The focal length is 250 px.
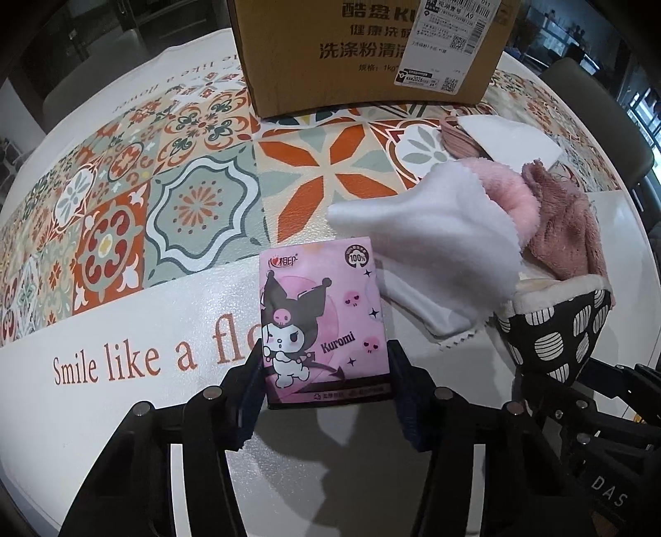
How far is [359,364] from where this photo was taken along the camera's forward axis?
9.6 centimetres

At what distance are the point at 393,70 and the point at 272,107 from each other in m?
0.101

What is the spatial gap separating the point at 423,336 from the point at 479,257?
0.055 meters

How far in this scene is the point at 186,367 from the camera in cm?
11.9

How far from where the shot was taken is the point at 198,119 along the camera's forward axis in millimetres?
182

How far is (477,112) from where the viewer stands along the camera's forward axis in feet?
0.627

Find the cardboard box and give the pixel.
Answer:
[372, 54]

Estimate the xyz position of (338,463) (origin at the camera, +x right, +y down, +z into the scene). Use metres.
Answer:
(0.005, 0.093, 0.105)

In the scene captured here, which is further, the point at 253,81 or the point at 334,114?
the point at 334,114

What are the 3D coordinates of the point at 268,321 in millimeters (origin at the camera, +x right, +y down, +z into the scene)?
(-24, 17, 102)

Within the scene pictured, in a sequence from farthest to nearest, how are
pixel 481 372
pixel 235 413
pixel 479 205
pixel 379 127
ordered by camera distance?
pixel 379 127 → pixel 481 372 → pixel 479 205 → pixel 235 413

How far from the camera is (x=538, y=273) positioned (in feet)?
0.447

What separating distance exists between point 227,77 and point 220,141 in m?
0.135

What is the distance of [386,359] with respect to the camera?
9.7 cm

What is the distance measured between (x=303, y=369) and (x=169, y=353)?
8.5 cm

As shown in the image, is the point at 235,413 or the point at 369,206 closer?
the point at 235,413

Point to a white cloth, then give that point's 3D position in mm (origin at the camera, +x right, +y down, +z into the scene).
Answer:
(434, 231), at (42, -19, 93)

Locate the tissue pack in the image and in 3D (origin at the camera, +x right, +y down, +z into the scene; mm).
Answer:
(324, 326), at (-1, 18, 101)

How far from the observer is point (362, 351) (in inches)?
3.84

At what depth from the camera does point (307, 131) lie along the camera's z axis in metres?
0.170
